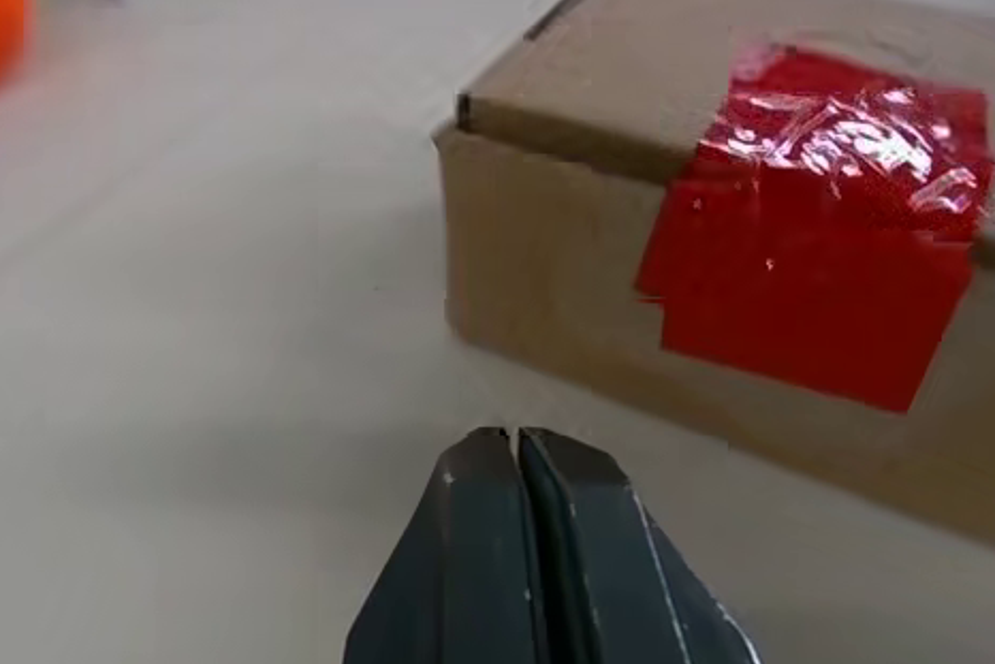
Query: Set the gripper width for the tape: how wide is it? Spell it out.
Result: Two inches
